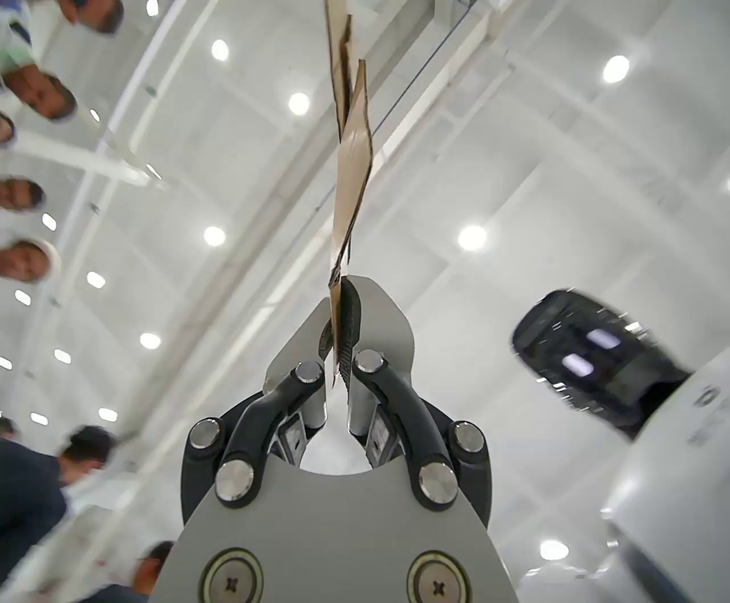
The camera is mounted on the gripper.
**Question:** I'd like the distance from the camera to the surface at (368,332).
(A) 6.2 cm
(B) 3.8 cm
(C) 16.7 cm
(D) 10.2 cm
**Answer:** D

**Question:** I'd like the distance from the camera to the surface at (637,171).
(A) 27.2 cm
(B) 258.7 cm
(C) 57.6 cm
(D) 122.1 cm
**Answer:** B

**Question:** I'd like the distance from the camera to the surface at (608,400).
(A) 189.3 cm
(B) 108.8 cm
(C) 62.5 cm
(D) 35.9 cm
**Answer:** D

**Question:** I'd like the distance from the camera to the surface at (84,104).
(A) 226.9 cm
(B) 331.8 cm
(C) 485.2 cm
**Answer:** B

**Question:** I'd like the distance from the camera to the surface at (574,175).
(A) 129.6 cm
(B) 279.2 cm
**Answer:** B

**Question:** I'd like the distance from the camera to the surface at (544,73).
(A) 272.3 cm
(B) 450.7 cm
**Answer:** A

